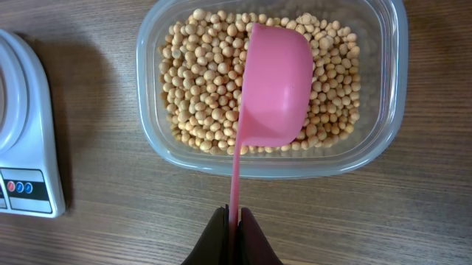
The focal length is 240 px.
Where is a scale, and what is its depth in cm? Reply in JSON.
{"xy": [32, 197], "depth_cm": 27.5}
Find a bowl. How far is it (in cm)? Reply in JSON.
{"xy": [374, 18], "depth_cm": 13.1}
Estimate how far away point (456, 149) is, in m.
0.180
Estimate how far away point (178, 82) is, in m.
0.161
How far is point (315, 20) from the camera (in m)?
0.156
